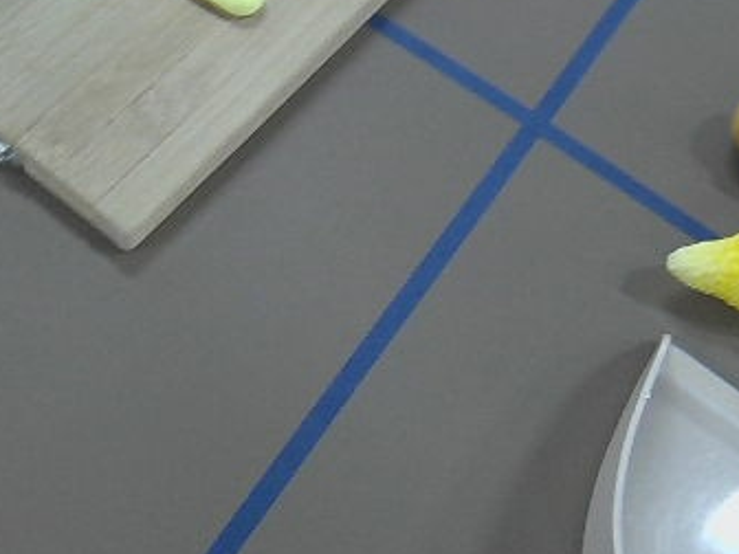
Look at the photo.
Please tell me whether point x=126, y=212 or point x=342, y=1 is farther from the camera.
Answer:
Point x=342, y=1.
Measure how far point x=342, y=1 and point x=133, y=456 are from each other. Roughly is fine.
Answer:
23 centimeters.
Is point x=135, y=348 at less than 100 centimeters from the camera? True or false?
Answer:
True.
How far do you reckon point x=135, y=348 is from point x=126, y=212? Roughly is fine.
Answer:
6 centimeters.
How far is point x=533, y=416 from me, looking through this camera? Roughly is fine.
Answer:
44 centimeters.
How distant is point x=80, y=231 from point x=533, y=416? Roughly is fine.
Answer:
21 centimeters.
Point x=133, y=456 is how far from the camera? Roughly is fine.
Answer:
40 centimeters.
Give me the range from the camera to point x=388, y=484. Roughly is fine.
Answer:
41 centimeters.
